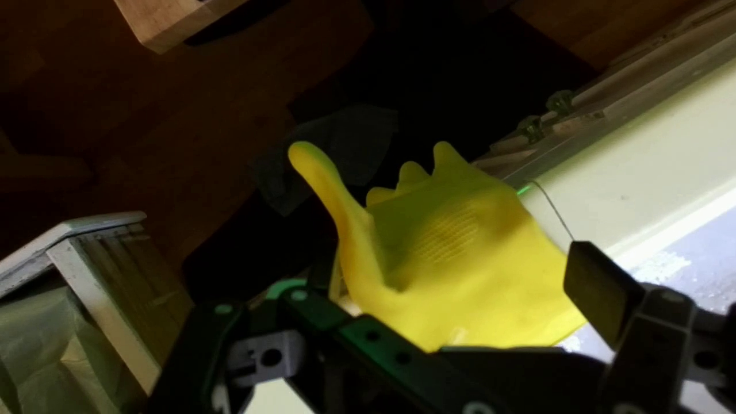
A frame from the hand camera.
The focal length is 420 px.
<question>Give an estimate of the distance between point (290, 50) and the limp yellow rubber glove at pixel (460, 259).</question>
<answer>98 cm</answer>
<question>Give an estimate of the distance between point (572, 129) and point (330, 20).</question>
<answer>79 cm</answer>
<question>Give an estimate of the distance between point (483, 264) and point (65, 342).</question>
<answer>33 cm</answer>
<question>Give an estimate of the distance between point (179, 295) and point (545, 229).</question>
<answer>35 cm</answer>
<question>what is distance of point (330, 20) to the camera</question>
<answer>105 cm</answer>
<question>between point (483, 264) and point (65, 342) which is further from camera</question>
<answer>point (65, 342)</answer>
